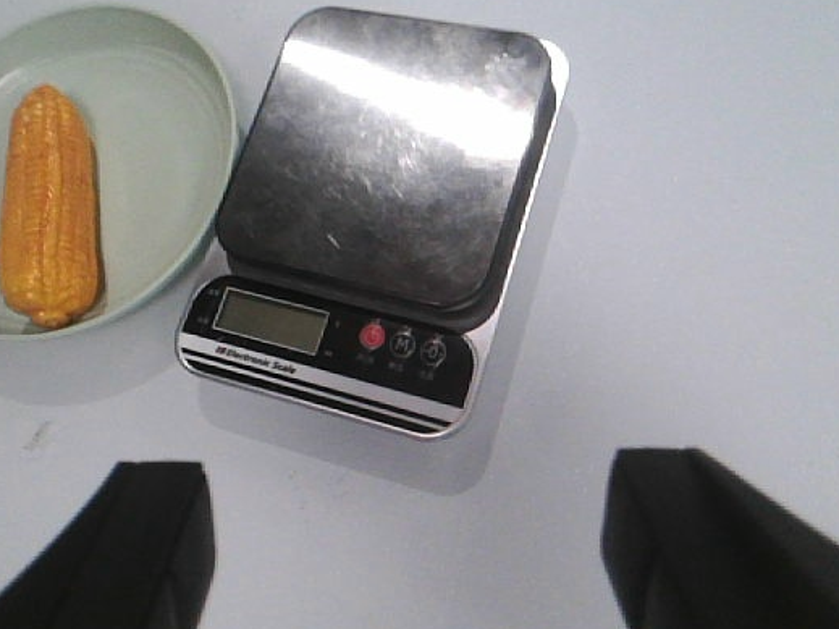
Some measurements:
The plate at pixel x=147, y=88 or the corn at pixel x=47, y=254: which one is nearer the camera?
the corn
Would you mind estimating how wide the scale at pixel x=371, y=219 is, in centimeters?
14.1 cm
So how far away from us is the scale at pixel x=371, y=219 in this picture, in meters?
0.363 m
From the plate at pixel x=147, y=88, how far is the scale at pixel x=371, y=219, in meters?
0.180 m
